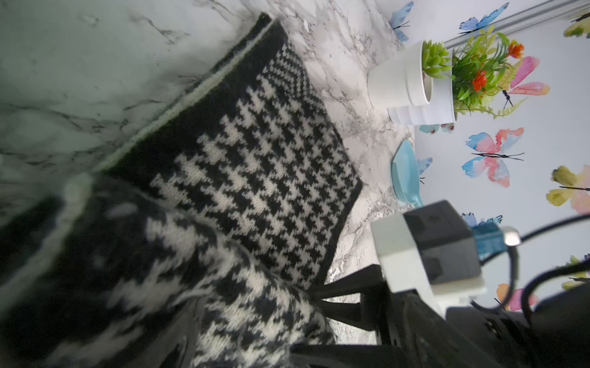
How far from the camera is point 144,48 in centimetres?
12.7

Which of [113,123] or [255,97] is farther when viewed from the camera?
[255,97]

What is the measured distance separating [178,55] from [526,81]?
2.564 feet

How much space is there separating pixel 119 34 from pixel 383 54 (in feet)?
1.52

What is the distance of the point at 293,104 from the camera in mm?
210

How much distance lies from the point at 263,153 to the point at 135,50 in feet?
0.33

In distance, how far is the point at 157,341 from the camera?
7.1 centimetres

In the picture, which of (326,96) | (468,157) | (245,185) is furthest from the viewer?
(468,157)

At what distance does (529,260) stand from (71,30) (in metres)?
0.88

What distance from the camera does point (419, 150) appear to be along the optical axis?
0.69 metres

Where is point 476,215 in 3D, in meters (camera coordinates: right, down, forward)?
(0.524, 0.076, 0.605)

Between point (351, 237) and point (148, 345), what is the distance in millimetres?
296

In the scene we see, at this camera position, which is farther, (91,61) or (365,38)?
(365,38)

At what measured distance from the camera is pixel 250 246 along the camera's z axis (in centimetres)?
17.0

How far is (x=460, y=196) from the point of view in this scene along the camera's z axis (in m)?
0.63

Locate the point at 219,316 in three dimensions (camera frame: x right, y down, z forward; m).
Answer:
(-0.045, 0.069, 0.118)

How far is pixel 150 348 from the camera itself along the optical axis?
6.7 cm

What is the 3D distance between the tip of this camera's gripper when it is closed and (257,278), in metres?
0.04

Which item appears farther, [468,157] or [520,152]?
[468,157]

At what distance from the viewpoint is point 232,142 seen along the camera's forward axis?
159 millimetres

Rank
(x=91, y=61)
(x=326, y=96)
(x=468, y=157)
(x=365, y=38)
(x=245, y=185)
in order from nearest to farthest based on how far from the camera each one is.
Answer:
(x=91, y=61) < (x=245, y=185) < (x=326, y=96) < (x=365, y=38) < (x=468, y=157)

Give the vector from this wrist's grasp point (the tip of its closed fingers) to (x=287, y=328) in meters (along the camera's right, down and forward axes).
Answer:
(-0.007, 0.045, 0.053)

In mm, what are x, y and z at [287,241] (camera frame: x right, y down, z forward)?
(-10, 50, 202)

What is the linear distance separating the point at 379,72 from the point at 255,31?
0.26 meters

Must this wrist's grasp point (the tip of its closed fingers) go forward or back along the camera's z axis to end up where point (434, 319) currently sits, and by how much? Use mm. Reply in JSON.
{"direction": "back", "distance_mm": 21}

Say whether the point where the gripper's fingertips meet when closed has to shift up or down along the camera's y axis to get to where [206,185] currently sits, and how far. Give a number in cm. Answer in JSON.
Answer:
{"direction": "up", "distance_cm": 5.2}

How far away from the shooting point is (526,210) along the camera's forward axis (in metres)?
0.54
